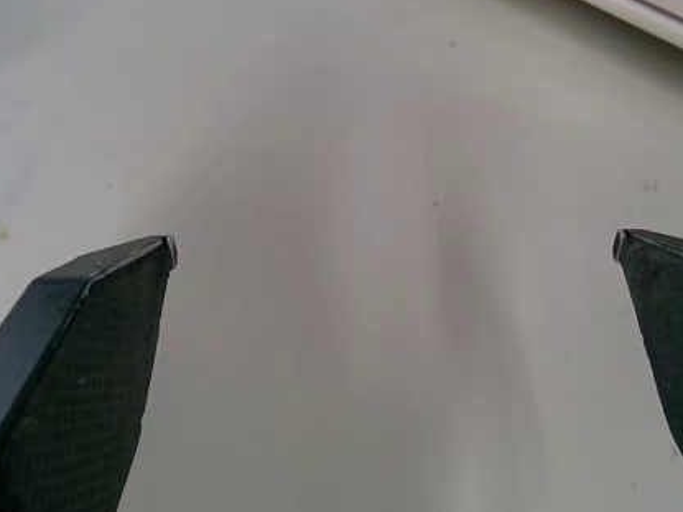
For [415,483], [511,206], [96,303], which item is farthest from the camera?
[511,206]

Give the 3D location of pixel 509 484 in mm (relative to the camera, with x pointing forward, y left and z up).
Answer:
(139, -36, -48)

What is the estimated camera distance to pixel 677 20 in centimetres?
22.7

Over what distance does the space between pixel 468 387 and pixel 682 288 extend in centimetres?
7.6

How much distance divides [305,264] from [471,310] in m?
0.045

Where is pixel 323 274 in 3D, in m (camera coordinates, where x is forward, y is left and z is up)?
(0.171, 0.005, -0.005)

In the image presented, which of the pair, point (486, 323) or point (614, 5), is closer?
point (486, 323)

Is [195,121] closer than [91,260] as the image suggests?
No

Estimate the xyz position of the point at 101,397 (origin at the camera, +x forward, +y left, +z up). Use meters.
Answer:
(0.075, 0.027, -0.016)

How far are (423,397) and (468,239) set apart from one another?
0.053m

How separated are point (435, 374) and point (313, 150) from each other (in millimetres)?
84

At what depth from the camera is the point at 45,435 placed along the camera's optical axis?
64 millimetres

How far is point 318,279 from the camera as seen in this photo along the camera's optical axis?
0.169m

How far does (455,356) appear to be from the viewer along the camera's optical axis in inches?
6.20

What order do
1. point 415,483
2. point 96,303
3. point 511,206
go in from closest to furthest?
point 96,303 → point 415,483 → point 511,206

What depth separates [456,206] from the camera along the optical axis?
0.192 meters

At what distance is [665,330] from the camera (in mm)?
87

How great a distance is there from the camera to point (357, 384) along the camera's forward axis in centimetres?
15.0

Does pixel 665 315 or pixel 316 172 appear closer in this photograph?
pixel 665 315

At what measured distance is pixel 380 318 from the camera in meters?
0.163

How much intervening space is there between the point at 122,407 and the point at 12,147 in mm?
143

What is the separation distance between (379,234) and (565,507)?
8.3cm

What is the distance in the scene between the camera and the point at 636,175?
214mm
